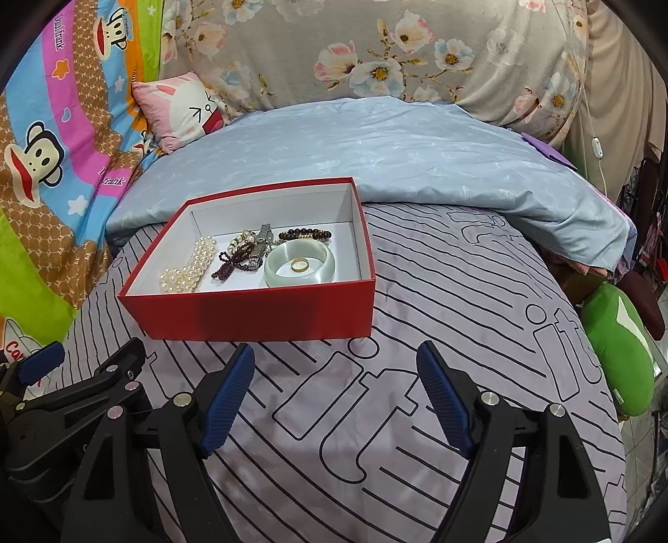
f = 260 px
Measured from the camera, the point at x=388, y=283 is 250 mm away.
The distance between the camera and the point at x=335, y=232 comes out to 322 mm.
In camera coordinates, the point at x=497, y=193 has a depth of 332 mm.
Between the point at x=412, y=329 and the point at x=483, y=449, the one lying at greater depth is the point at x=412, y=329.
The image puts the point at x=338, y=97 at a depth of 876 mm.
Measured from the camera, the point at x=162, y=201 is 385 mm away.
